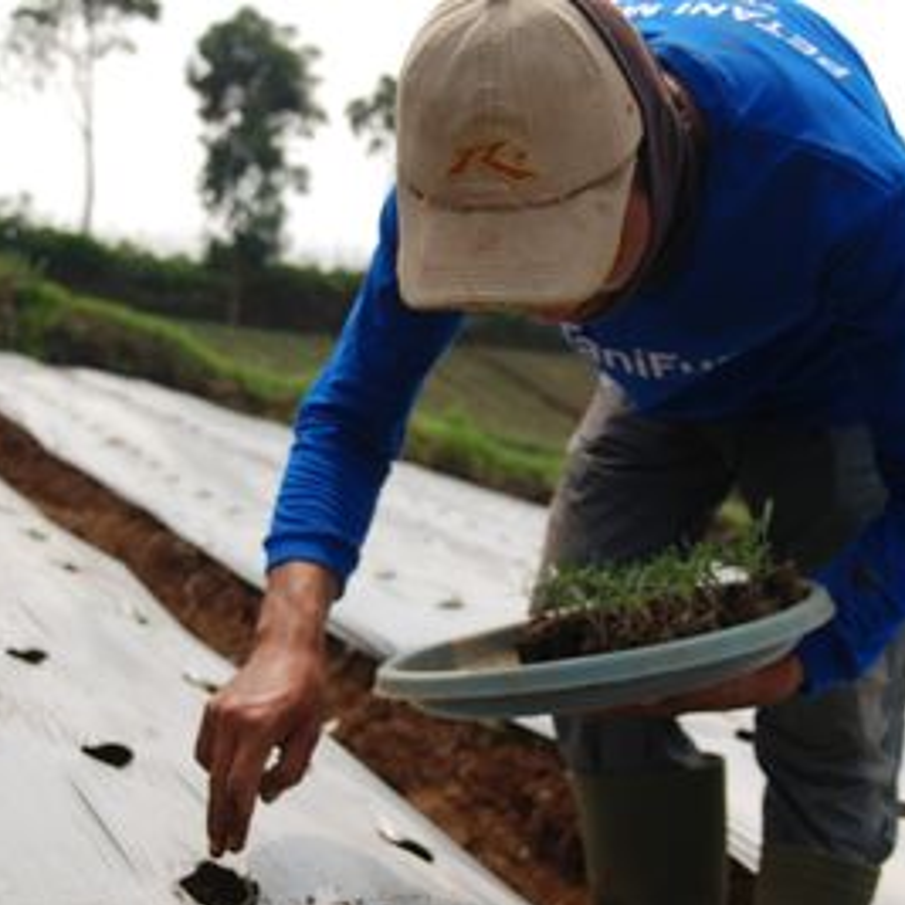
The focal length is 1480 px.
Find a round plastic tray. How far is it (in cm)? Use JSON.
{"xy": [588, 679], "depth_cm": 96.5}
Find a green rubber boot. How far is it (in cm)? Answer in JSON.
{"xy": [659, 879], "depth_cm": 132.3}
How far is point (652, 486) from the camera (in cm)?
135.6
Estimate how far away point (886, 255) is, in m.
1.053
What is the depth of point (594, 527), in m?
1.357
